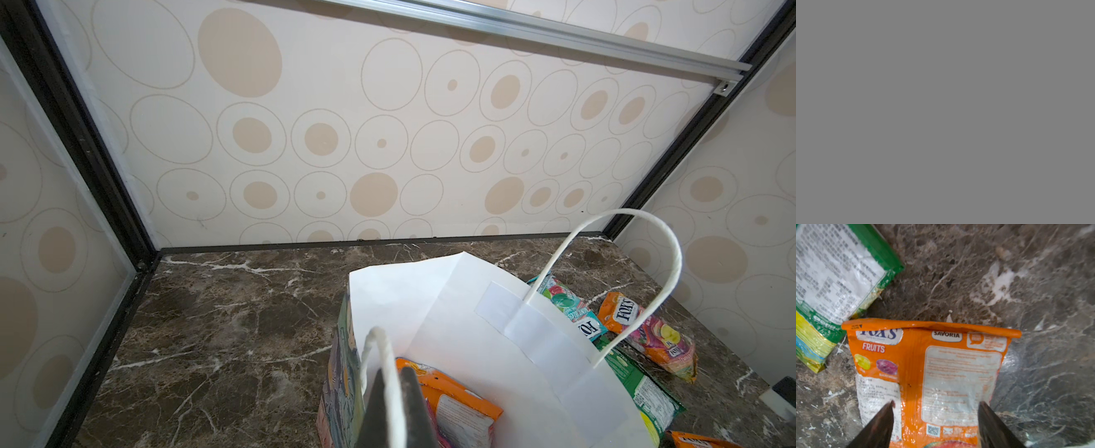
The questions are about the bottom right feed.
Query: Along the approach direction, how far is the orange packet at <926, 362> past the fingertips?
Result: 0.5 inches
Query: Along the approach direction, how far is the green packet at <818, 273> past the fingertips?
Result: 1.7 inches
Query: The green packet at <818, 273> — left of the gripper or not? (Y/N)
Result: Y
